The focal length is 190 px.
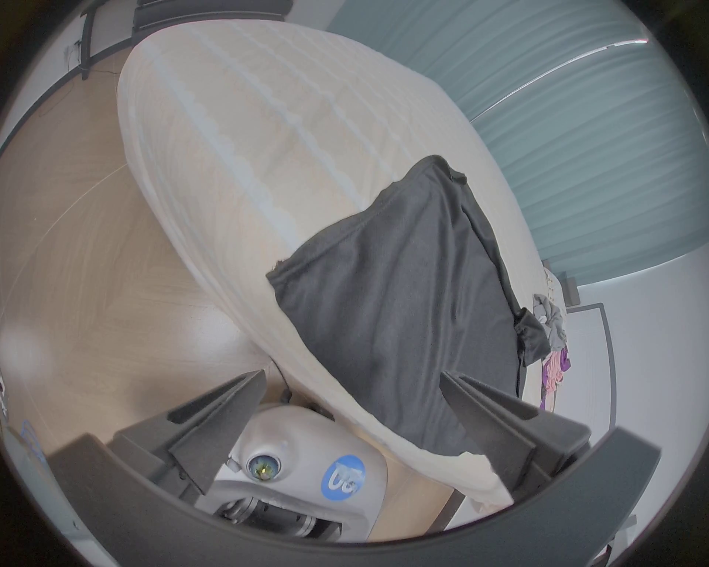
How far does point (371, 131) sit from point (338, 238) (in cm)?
17.7

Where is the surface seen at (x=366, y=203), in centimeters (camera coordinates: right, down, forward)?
(1.3, -7.7, 17.6)

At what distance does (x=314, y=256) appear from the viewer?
134mm

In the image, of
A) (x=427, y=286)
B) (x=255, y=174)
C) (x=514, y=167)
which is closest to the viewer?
(x=255, y=174)

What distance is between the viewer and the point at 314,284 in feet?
0.429

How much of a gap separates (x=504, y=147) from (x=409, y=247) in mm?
1632

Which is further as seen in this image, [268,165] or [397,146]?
[397,146]

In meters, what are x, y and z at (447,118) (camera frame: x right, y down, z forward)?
(0.328, -0.574, 0.491)

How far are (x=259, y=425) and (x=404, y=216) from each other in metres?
0.363

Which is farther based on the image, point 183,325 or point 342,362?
point 183,325

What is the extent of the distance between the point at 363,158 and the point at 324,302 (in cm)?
16.4

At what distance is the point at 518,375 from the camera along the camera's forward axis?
0.330 metres

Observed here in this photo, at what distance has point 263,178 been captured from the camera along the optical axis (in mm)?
128

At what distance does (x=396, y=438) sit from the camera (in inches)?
6.31

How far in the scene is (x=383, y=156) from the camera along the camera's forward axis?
207 mm

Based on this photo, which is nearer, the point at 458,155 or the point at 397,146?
the point at 397,146

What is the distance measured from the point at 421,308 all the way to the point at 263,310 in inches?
5.52

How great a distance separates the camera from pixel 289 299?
123mm

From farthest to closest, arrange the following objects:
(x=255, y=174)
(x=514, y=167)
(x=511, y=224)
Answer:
(x=514, y=167) > (x=511, y=224) > (x=255, y=174)

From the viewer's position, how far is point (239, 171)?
119mm

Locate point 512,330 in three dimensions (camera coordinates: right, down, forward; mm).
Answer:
(350, 105, 339)

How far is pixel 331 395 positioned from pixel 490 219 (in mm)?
501

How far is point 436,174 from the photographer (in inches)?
10.23
